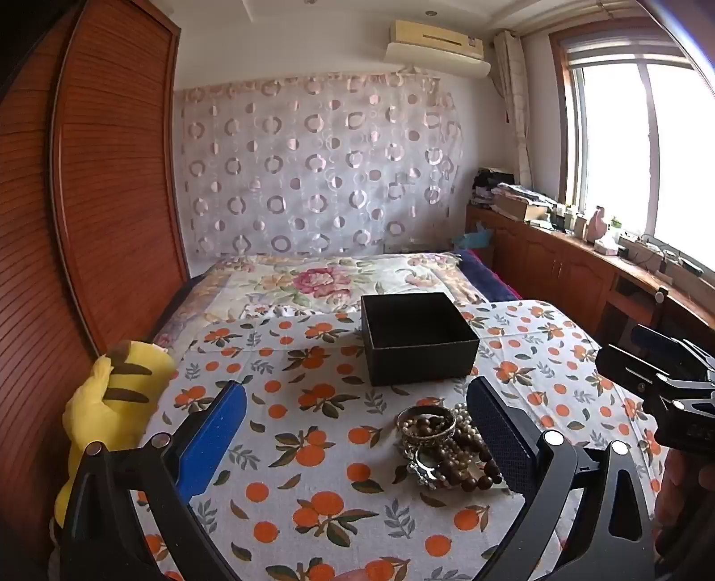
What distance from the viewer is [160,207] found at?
0.929m

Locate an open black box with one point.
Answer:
(416, 338)

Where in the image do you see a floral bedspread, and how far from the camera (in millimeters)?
(321, 277), 1289 millimeters

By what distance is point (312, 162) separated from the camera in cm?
187.4

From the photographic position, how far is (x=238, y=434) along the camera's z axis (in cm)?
24.6

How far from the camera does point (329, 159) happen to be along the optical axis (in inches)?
74.19

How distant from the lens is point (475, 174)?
204.4 cm

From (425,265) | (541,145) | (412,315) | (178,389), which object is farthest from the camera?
(541,145)

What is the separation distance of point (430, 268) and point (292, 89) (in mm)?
1690

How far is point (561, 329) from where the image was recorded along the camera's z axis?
401mm

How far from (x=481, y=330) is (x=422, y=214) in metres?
1.934

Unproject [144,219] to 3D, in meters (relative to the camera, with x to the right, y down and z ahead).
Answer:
(-0.845, -0.337, 0.812)

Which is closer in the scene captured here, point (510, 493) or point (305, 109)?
point (510, 493)

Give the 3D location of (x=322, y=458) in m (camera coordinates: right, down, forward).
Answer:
(-0.032, 0.145, 0.228)

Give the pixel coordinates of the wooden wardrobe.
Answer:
(90,200)

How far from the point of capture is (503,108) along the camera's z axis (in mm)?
1751

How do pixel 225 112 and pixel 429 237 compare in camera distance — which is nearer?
pixel 225 112

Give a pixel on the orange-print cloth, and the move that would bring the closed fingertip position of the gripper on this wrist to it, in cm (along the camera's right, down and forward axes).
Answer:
(313, 469), offset (-4.0, 11.5, 8.6)

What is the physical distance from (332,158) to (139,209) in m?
1.489

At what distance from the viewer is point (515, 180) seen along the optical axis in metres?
1.810

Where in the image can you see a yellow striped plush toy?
(111, 402)

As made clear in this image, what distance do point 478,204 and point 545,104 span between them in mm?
1117
